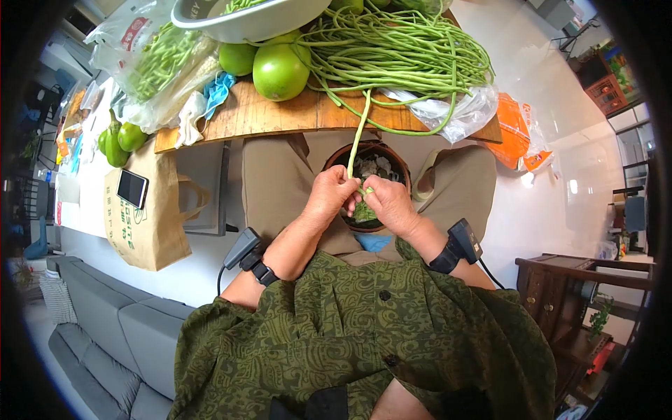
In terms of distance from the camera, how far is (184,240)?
440 mm

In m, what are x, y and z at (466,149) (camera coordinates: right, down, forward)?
(0.302, -0.132, 0.404)

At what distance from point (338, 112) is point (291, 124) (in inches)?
3.18

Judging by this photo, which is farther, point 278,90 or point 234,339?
point 278,90

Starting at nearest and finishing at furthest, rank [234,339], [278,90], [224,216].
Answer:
[234,339], [278,90], [224,216]

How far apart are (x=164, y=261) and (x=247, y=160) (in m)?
0.340

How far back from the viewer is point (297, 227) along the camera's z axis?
31.3 centimetres

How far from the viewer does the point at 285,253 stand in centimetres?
30.3

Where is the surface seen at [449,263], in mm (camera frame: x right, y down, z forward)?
(185, 87, 296)

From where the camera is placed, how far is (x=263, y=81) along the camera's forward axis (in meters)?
0.265

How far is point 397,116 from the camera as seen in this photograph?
335 millimetres

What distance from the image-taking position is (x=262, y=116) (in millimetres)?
339

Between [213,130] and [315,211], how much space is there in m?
0.250

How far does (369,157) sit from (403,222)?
376 mm

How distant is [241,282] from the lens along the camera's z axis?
0.290 meters

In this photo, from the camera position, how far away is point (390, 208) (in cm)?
32.3

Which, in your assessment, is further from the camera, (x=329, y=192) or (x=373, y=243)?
(x=373, y=243)

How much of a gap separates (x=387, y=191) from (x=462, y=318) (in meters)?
0.213

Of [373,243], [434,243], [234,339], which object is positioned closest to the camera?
[234,339]

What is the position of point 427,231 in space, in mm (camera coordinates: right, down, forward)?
(149, 37, 315)

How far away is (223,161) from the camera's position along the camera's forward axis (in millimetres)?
720

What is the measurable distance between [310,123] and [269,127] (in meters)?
0.071

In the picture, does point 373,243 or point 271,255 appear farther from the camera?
point 373,243
